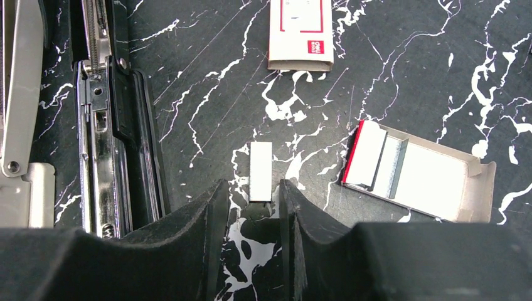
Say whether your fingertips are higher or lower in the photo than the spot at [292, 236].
higher
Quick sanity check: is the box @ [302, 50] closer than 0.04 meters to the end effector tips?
no
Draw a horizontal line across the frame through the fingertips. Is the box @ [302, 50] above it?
yes
